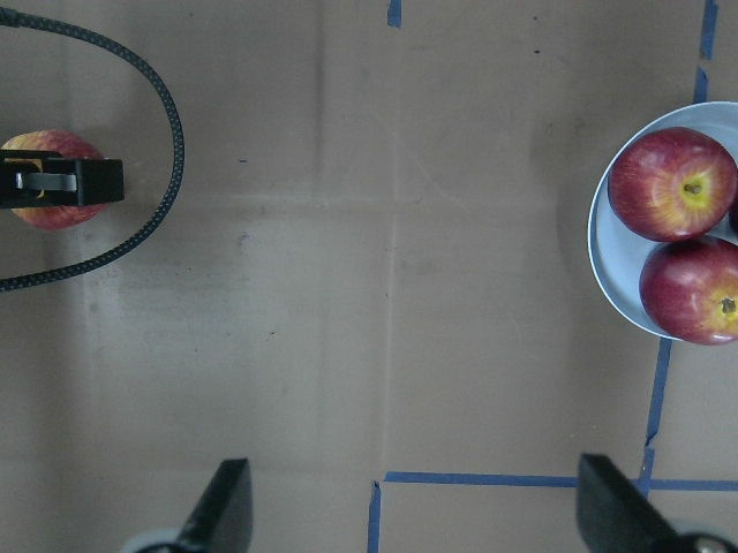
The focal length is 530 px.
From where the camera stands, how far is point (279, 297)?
0.441 meters

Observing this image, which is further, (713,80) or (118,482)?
(118,482)

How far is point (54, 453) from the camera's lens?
1.533 feet

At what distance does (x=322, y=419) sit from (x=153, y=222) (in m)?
0.216

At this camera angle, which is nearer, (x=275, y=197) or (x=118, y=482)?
(x=275, y=197)

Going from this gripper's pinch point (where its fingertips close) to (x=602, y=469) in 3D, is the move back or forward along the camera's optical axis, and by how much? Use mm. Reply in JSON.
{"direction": "back", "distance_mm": 26}

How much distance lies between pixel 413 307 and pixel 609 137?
0.204 metres

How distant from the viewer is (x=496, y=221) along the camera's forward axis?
0.429 m

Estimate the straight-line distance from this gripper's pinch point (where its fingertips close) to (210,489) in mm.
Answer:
61

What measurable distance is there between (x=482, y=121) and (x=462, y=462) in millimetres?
290

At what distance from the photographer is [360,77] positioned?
16.07 inches

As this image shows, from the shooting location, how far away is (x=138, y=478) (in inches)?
18.60

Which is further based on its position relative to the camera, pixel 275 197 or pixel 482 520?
pixel 482 520

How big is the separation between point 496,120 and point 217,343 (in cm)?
29.1

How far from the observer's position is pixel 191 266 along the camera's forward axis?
43.6 cm

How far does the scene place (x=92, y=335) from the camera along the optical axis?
1.464ft

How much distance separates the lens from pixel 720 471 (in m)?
0.471

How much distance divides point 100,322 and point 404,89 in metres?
0.312

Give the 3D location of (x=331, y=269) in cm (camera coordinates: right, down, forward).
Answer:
(-3.6, -0.3, 43.7)

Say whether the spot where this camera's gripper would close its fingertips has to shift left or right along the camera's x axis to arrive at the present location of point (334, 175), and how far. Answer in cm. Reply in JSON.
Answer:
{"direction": "left", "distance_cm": 4.3}

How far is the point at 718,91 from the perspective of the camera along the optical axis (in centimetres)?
40.9

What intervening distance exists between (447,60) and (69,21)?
0.287 m

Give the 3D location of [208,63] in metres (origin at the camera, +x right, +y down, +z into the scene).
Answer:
(-0.128, -0.160, 0.406)

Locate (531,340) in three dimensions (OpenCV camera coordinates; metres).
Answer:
(0.130, 0.057, 0.448)

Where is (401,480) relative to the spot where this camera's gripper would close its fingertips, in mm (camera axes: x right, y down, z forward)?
(12, 125, 313)
